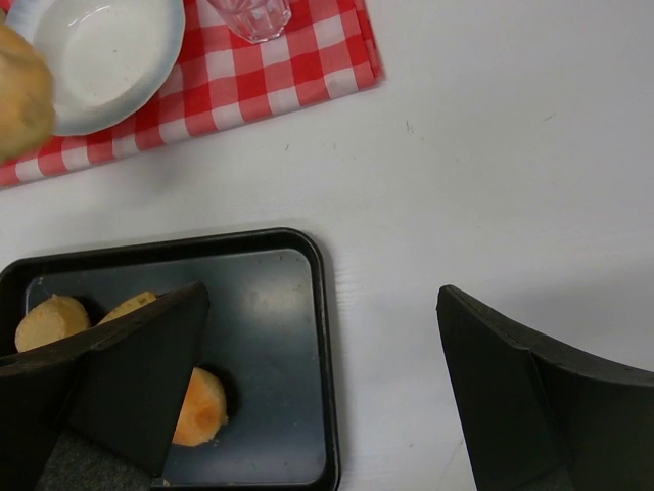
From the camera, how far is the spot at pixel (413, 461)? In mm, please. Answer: 335 mm
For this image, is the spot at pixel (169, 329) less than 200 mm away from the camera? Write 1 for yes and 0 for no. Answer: 1
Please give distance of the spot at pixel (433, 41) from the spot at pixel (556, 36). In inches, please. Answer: 4.3 in
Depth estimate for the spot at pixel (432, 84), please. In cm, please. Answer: 37.1 cm
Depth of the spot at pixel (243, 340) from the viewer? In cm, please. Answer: 37.1 cm
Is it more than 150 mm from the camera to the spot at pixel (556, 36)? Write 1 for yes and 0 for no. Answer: 1
